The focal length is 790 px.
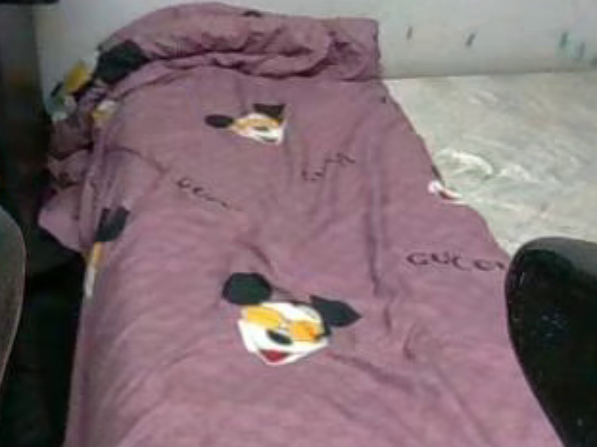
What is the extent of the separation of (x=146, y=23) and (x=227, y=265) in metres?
0.62

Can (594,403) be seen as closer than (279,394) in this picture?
Yes

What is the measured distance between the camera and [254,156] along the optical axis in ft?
3.46

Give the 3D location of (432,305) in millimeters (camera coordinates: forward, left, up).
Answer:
(783, -129, -80)

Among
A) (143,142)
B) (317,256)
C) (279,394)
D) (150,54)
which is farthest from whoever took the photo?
(150,54)

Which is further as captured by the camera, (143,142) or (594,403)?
(143,142)

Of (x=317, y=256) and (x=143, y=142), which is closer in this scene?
(x=317, y=256)

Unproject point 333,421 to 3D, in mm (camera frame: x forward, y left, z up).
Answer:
(641, -26, -160)

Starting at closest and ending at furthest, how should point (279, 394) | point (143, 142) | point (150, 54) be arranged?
point (279, 394), point (143, 142), point (150, 54)

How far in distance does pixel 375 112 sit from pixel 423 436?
660 mm

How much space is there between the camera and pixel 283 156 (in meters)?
1.06

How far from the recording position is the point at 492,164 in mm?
1130

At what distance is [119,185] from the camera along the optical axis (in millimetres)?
1005

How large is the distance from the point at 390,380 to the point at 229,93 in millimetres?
673

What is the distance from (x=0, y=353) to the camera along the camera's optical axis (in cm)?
9.3

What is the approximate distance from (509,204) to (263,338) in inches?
17.26

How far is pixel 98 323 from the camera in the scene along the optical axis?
80.5 cm

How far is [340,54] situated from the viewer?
1.31 meters

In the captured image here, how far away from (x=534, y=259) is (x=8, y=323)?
66 mm

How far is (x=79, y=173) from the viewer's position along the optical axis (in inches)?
49.93

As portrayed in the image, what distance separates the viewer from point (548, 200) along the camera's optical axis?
1.04 metres

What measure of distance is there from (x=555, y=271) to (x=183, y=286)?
0.72 m

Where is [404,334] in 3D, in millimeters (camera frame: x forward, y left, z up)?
(743, -96, -103)
